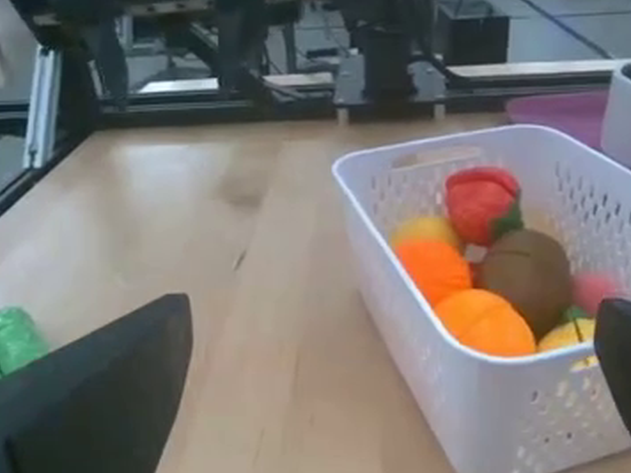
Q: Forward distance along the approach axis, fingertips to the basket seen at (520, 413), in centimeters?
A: 8.3 centimeters
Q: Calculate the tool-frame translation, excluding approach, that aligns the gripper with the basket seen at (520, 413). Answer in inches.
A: 2.2 inches right / 3.2 inches down
